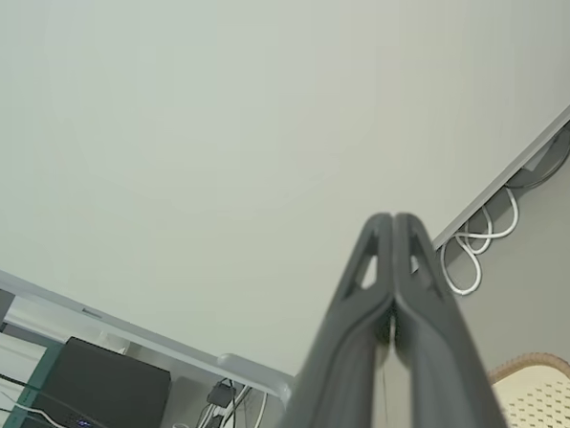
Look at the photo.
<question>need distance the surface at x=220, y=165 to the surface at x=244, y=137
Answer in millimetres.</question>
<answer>61 millimetres</answer>
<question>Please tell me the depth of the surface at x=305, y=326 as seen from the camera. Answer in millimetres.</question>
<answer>935 millimetres</answer>
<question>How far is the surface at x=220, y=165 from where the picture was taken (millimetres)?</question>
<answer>745 millimetres</answer>
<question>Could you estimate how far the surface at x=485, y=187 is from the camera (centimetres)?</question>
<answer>73.2 centimetres</answer>
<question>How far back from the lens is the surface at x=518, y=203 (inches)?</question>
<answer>30.0 inches</answer>
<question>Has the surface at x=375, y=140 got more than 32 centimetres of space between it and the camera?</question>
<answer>yes</answer>
